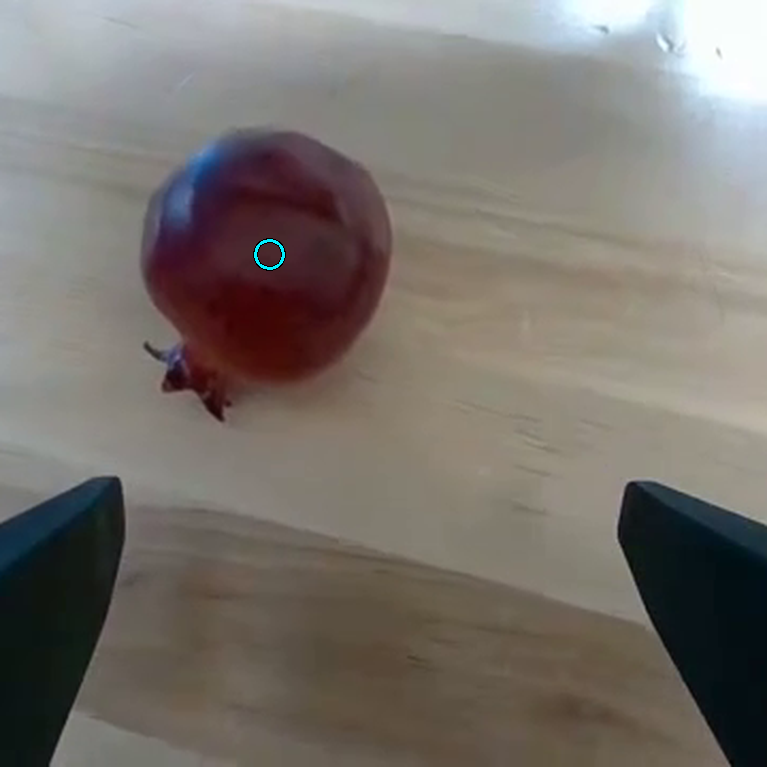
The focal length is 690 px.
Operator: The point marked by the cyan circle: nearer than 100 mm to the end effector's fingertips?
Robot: Yes
